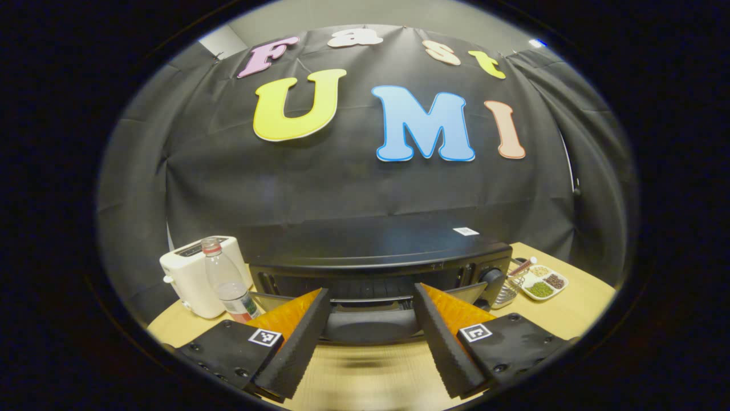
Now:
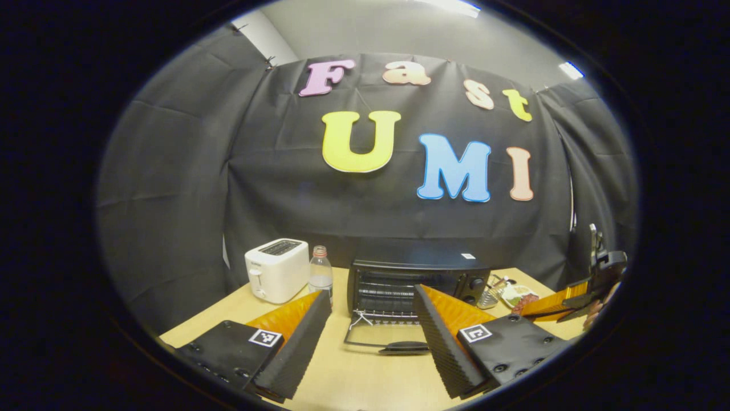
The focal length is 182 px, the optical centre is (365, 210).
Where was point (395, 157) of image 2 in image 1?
[342, 115]
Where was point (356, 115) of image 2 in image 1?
[293, 80]
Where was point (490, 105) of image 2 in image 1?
[456, 61]
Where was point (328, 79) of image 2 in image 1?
[269, 56]
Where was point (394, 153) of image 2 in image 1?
[340, 111]
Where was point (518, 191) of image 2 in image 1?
[507, 148]
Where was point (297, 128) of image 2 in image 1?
[231, 107]
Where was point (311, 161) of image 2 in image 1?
[242, 138]
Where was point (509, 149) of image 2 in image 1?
[486, 103]
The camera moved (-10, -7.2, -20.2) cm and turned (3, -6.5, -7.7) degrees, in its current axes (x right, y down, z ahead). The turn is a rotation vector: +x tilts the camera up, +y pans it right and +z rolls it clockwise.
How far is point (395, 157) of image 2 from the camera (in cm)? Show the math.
Same point in image 1: (342, 115)
Lens distortion: too large to triangulate
Estimated depth: about 75.0 cm
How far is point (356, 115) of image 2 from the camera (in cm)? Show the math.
Same point in image 1: (293, 80)
Lens distortion: too large to triangulate
Estimated depth: about 74.9 cm
